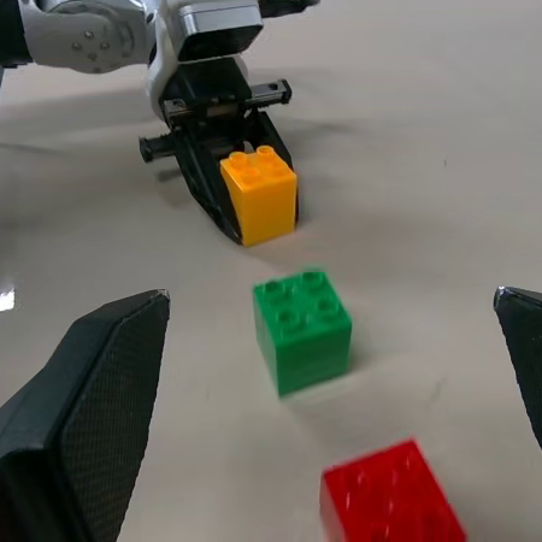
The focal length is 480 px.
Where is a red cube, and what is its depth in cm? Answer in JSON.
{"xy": [392, 500], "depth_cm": 13.5}
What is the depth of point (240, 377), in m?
0.21
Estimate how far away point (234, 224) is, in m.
0.26
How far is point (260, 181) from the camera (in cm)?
24.7
